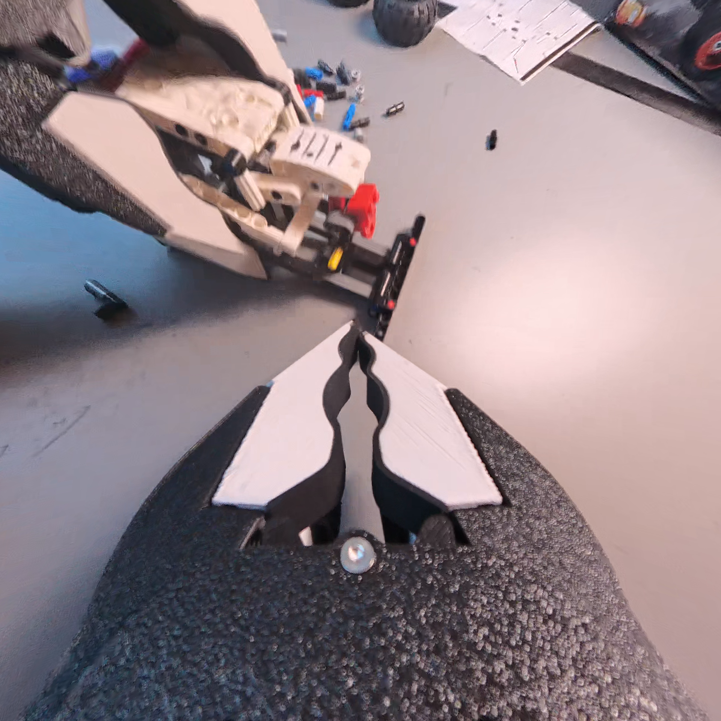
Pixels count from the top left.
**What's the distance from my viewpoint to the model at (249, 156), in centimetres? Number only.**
13.0

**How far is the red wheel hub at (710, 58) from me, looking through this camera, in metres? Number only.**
0.256

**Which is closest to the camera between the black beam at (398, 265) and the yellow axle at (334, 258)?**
yellow axle

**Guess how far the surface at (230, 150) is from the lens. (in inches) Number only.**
4.9

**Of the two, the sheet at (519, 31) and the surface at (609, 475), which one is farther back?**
sheet at (519, 31)

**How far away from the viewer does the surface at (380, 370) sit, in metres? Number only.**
0.105

